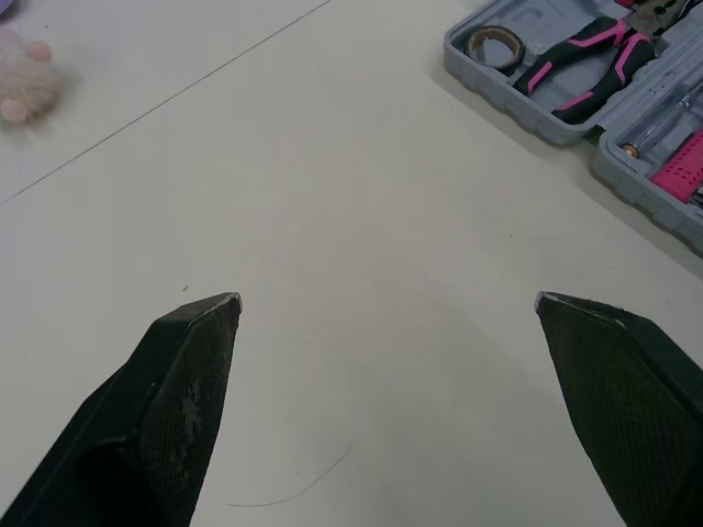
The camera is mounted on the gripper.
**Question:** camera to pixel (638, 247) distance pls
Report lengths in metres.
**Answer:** 0.248 m

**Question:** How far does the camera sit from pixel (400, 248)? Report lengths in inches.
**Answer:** 10.0 in

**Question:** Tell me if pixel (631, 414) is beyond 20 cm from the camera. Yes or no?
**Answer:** no

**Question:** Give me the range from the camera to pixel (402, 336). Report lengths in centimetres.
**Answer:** 23.3 cm

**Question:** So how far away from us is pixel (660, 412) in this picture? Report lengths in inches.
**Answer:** 2.5 in

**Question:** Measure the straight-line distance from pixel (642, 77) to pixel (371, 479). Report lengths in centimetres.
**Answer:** 29.5 cm

